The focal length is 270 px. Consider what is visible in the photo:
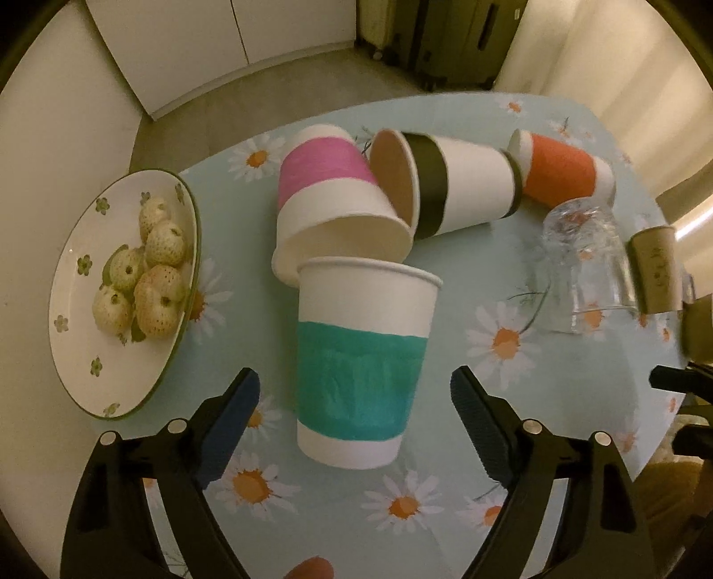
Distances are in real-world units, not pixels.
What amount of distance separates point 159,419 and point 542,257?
12.85 inches

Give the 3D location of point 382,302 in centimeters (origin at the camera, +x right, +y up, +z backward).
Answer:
(1.0, -0.2, -10.9)

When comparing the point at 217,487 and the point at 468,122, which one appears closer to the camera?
the point at 217,487

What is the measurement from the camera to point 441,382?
0.165m

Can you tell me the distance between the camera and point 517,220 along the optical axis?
0.640 ft

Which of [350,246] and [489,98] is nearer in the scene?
[350,246]

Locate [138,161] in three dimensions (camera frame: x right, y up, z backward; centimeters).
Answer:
(-87.4, 54.8, -73.4)

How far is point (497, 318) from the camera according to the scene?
0.575ft

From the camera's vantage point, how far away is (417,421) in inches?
6.24

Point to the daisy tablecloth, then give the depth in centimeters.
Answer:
[490,303], 17.8 centimeters

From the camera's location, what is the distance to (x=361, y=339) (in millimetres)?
107

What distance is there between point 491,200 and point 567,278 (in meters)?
0.103

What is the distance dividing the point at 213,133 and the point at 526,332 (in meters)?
1.050

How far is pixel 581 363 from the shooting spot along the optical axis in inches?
6.54

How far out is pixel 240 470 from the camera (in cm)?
14.7

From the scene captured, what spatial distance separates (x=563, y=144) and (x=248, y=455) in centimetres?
33.0

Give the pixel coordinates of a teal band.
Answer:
(361, 370)

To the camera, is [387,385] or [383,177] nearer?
[387,385]

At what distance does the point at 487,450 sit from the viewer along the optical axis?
75 millimetres
